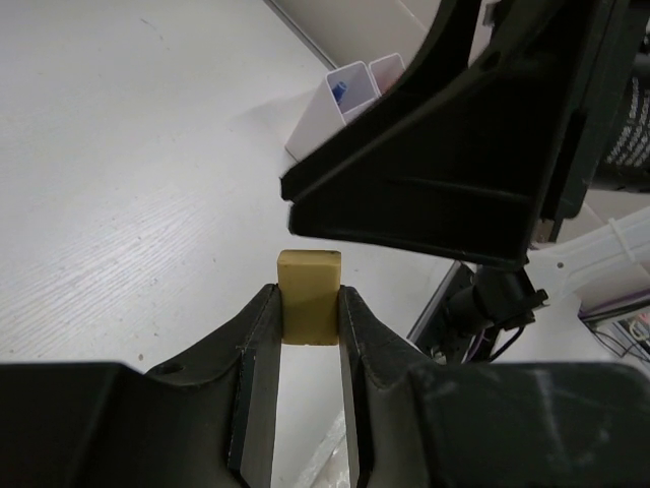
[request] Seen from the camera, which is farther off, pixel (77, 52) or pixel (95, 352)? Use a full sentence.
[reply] Comparing how far pixel (77, 52) and pixel (95, 352) are from the camera, the farther is pixel (77, 52).
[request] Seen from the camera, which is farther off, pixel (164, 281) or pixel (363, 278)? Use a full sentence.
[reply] Comparing how far pixel (164, 281) and pixel (363, 278) are from the camera, the farther is pixel (363, 278).
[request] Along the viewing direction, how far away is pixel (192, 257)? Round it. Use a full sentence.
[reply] Relative to the camera, pixel (192, 257) sits at a depth of 44 centimetres.
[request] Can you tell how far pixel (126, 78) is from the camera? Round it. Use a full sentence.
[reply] The estimated depth of pixel (126, 78) from the camera is 50 centimetres.
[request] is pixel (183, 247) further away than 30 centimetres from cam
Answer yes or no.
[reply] yes
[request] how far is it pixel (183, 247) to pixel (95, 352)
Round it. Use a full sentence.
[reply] Going straight from pixel (183, 247) to pixel (95, 352) covers 14 centimetres.
